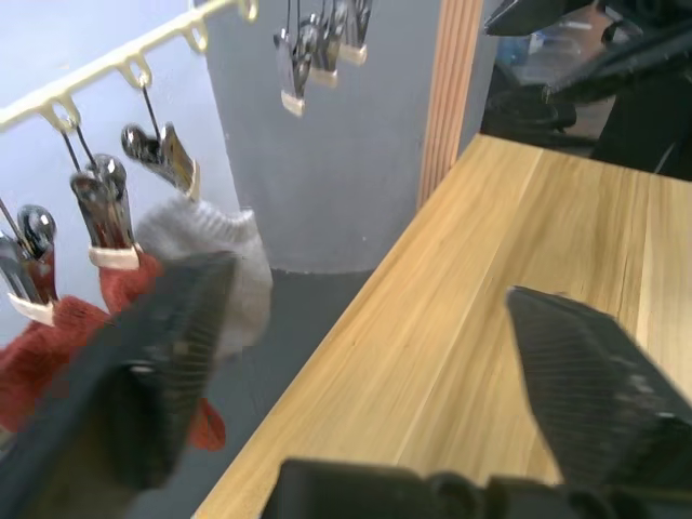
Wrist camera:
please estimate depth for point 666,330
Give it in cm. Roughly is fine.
~32 centimeters

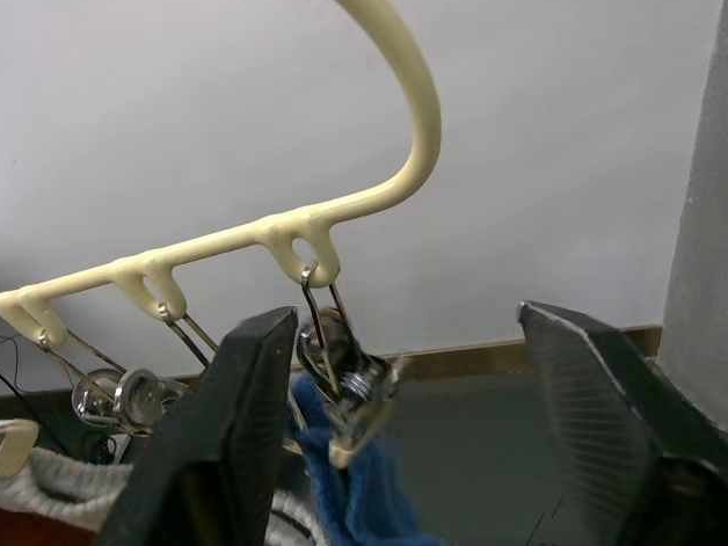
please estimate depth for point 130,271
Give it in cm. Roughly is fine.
~17 centimeters

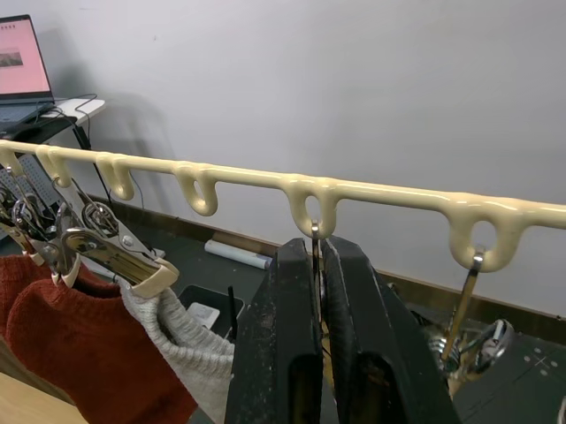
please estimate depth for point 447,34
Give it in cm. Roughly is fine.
~62 centimeters

